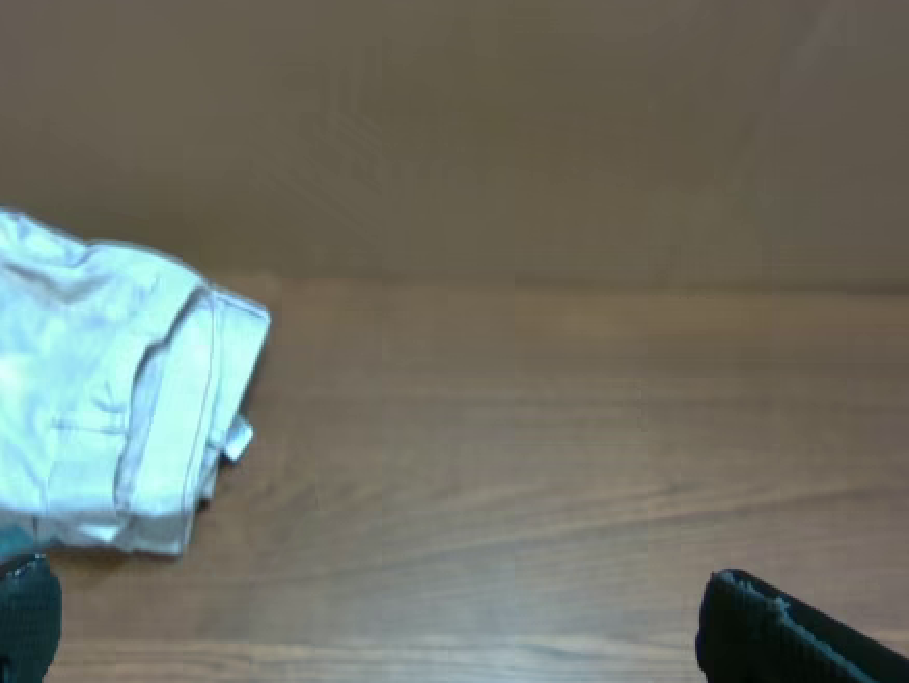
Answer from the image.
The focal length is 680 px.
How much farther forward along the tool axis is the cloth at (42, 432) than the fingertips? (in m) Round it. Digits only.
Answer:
0.30
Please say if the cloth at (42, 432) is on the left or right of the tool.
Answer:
left
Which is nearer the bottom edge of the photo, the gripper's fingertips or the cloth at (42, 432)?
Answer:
the gripper's fingertips
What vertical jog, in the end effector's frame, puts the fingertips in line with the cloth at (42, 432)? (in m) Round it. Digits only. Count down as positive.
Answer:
0.17
